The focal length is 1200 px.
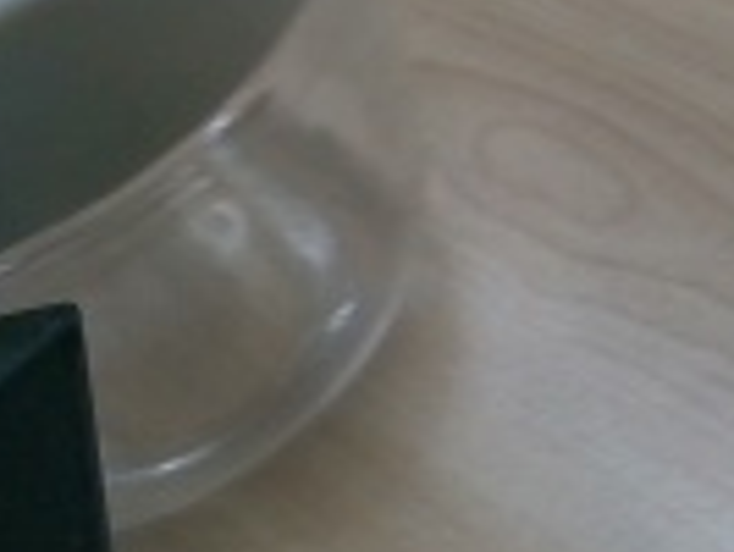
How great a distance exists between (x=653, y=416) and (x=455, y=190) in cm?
4.4

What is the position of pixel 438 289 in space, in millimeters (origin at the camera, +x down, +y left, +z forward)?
(2, -10, 162)

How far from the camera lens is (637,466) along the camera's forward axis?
0.144 m

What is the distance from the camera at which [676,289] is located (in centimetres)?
15.5

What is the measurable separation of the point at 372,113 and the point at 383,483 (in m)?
0.049

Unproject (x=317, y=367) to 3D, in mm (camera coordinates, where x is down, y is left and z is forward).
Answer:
(12, 6, 156)

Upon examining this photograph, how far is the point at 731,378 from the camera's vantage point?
0.485ft

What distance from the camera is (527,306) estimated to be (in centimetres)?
15.8

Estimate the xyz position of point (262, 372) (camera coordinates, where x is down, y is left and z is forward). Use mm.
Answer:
(12, 12, 153)

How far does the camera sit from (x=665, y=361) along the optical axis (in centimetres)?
15.1

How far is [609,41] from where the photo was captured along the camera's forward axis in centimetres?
17.9

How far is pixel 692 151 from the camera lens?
0.166m

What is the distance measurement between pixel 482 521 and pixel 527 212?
1.76 inches

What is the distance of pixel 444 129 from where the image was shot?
0.176 meters

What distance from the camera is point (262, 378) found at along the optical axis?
0.503 feet

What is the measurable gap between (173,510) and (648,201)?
0.243ft
